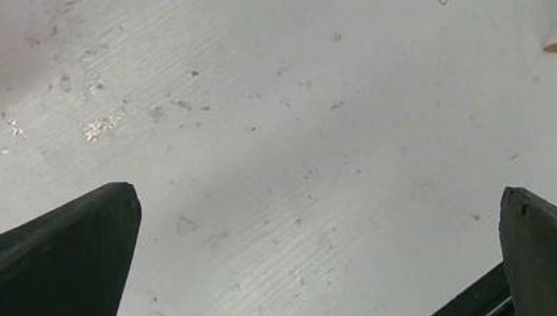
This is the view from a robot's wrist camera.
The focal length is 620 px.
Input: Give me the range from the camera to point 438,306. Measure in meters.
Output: That's 0.417 m.
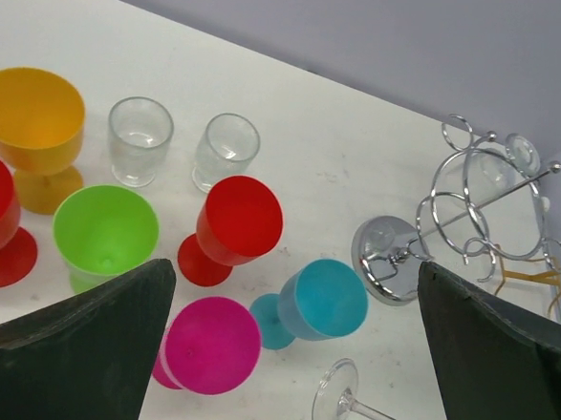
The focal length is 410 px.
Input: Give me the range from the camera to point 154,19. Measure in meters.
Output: That's 0.666 m.
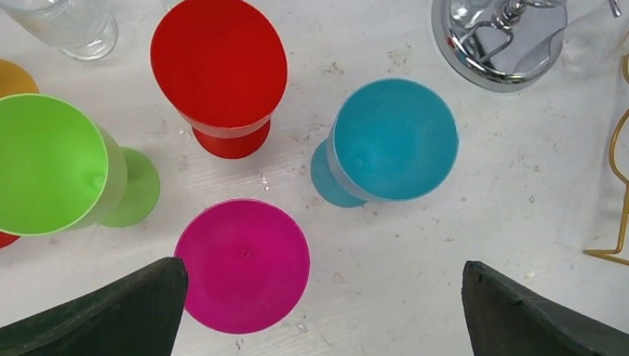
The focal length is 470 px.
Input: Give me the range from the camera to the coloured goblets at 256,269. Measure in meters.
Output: That's 0.287 m.
